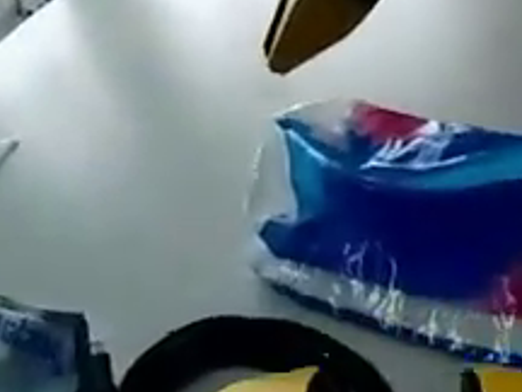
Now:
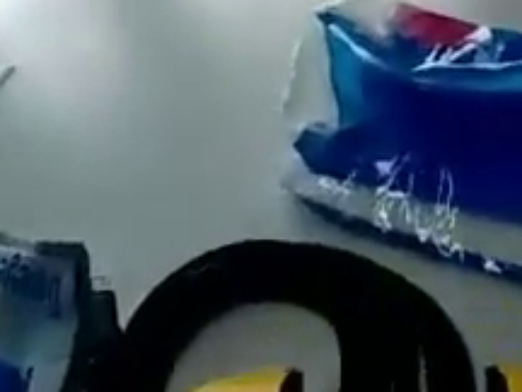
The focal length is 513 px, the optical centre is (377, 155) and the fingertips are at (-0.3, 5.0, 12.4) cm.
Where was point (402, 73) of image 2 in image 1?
[350, 172]
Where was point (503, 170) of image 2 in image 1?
[436, 256]
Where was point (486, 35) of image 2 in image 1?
[435, 128]
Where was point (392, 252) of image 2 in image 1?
[342, 327]
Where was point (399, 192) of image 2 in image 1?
[350, 275]
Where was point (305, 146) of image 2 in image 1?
[269, 235]
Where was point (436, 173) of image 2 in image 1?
[381, 258]
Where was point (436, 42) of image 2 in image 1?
[388, 137]
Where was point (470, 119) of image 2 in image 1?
[407, 213]
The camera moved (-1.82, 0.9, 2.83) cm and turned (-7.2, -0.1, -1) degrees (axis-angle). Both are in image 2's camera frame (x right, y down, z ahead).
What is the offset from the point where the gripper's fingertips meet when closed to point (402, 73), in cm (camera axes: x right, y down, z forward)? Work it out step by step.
Match in image 1: (350, 172)
Lens distortion: small
Corrected for the turn = (350, 172) rotated by (7.2, 0.1, 1) degrees = (351, 107)
Shift in x = 351 − 402 = -51 px
Pixels from centre = 351 − 377 = -26 px
Depth = (focal length × move right − pixels from centre × move ahead) / shift = (513 × (-1.82) − (-26) × 2.83) / (-51) = (-933.66 − (-73.58)) / (-51) = -860.08 / (-51) = 16.9 cm
Right of the camera = (x − centre x) × depth / focal length = (402 − 377) × 16.9 / 513 = 0.8 cm
Down from the camera = (y − centre y) × depth / focal length = (73 − 155) × 16.9 / 513 = -2.7 cm
Offset = (right, down, depth) − fingertips = (0.8, -2.7, 16.9) − (-0.3, 5.0, 12.4) = (1.1, -7.7, 4.5) cm
Would closing now pinch that exact spot? no
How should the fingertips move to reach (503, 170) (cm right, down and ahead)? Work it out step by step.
Match in image 1: (436, 256)
Lens distortion: small
Corrected for the turn = (436, 256) rotated by (7.2, 0.1, 1) degrees = (435, 191)
Shift in x = 435 − 503 = -68 px
Pixels from centre = 435 − 377 = 58 px
Depth = (focal length × move right − pixels from centre × move ahead) / shift = (513 × (-1.82) − 58 × 2.83) / (-68) = (-933.66 − 164.14) / (-68) = -1097.8 / (-68) = 16.1 cm
Right of the camera = (x − centre x) × depth / focal length = (503 − 377) × 16.1 / 513 = 4.0 cm
Down from the camera = (y − centre y) × depth / focal length = (170 − 155) × 16.1 / 513 = 0.5 cm
Offset = (right, down, depth) − fingertips = (4.0, 0.5, 16.1) − (-0.3, 5.0, 12.4) = (4.3, -4.5, 3.7) cm
Would closing now pinch that exact spot? no
